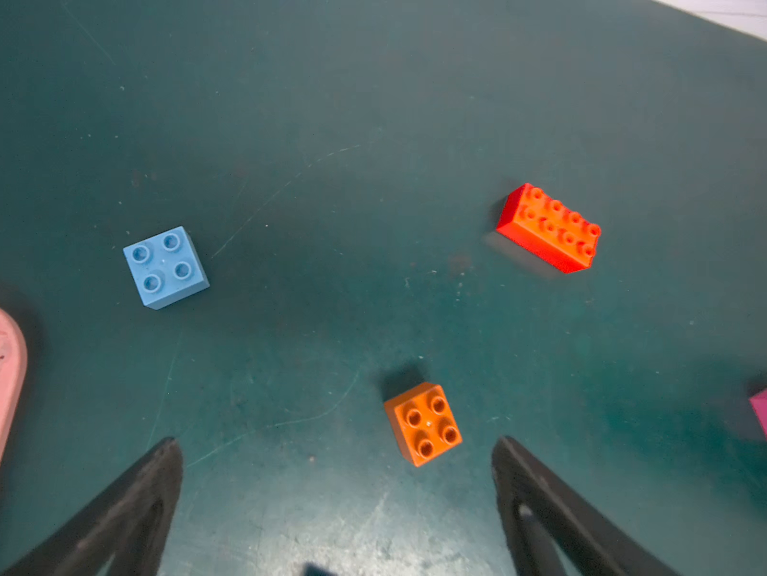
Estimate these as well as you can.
Quick check: is the hand left or right of the small light-blue square brick at (164, 267) in the frame? Right
If we drive the gripper forward 5.7 cm, do the fingertips stop short of the point where they'd be even with the small light-blue square brick at (164, 267)? True or false? True
